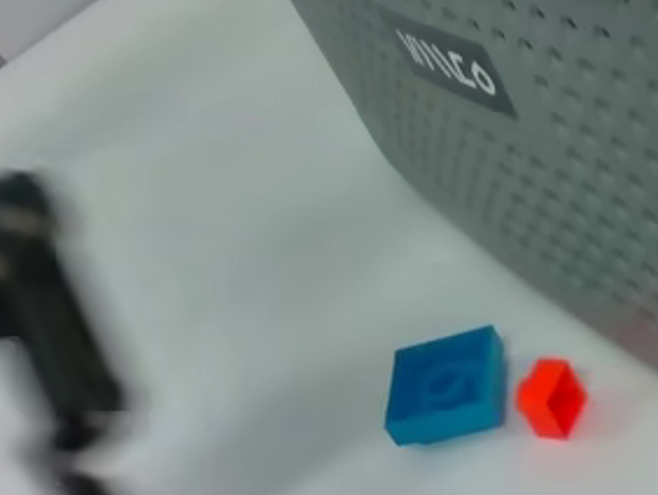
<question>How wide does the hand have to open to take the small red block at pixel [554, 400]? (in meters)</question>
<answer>0.018</answer>
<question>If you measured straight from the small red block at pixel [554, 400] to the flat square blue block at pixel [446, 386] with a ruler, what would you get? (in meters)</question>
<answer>0.037</answer>
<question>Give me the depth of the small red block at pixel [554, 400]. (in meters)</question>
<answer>0.372</answer>
